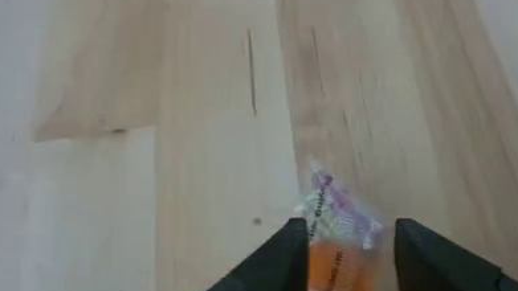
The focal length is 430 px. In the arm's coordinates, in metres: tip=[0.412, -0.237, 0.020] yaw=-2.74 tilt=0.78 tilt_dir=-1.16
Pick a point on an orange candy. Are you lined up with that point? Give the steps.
Orange candy: at (334, 290)
Going straight down, the gripper lands at: (350, 249)
Gap right in the picture ≈ -0.005 m
Gap up in the picture ≈ -0.011 m
Picture right, in the arm's axes = (cos(yaw), sin(yaw)) = (cos(-2.74), sin(-2.74)) = (-0.920, -0.391)
Picture up, in the arm's axes = (-sin(yaw), cos(yaw)) = (0.391, -0.920)
Move = gap right × picture right + gap up × picture up = -0.005 × (-0.920, -0.391) + (-0.011) × (0.391, -0.920) = (0.000, 0.012) m
New position = tip + move = (0.412, -0.237) + (0.000, 0.012) = (0.412, -0.225) m
Distance to move = √(0.000² + 0.012²) = 0.012 m
Lined up (within 0.02 m)? 0.012 < 0.02, so yes
